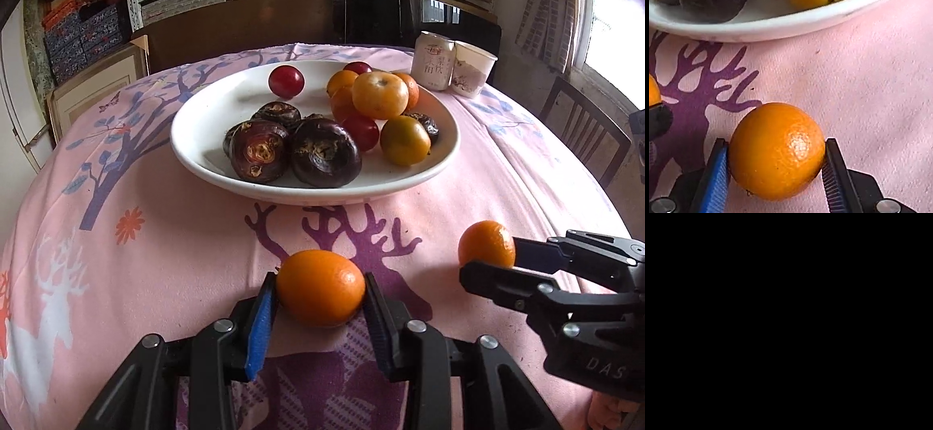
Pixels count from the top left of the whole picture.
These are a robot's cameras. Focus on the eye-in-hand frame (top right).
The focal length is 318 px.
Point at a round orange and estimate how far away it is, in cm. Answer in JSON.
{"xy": [776, 151], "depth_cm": 10.4}
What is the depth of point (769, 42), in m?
0.188
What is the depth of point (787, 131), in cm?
10.7
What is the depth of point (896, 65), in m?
0.157
